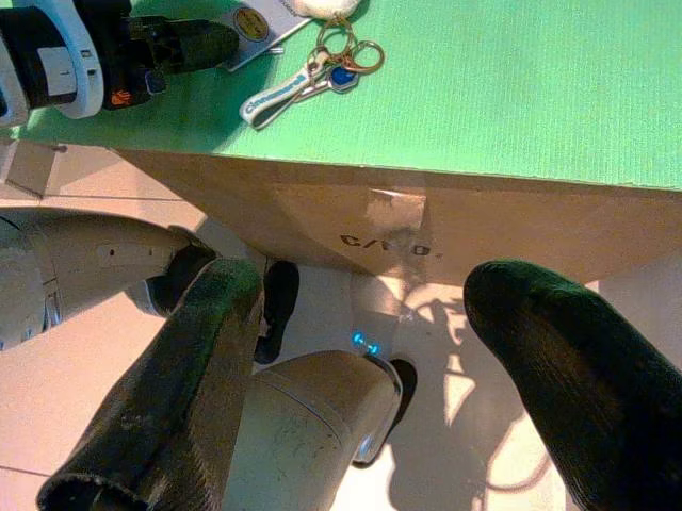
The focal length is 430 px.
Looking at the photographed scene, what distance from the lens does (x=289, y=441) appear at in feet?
0.618

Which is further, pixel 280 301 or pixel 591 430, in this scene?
pixel 280 301

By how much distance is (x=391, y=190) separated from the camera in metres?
0.305

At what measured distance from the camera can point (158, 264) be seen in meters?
0.429

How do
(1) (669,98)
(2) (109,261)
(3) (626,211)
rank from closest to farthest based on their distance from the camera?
(1) (669,98) → (3) (626,211) → (2) (109,261)

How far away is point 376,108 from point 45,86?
18.0 cm

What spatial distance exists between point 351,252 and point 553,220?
0.293 m

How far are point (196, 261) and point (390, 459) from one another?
1.429 feet

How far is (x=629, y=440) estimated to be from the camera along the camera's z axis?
0.192 feet

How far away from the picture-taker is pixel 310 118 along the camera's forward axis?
0.276 metres

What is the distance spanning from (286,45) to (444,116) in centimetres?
12.2

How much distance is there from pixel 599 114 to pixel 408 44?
0.120 meters

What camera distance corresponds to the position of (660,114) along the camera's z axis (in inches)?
9.03

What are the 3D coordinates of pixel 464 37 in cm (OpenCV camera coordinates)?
(7.8, -13.3, 26.4)

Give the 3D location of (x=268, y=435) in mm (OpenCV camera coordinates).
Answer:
(-31, 79, 184)

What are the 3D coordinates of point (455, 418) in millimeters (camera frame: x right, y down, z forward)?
(179, 257, 657)

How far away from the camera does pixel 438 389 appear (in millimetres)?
673

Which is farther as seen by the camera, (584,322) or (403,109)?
(403,109)

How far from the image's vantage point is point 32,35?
0.208 m

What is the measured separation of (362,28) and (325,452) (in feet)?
0.844

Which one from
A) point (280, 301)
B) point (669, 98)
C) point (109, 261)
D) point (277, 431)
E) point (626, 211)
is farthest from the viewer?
point (280, 301)

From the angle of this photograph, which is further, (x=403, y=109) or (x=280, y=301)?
(x=280, y=301)

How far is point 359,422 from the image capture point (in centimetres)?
25.0
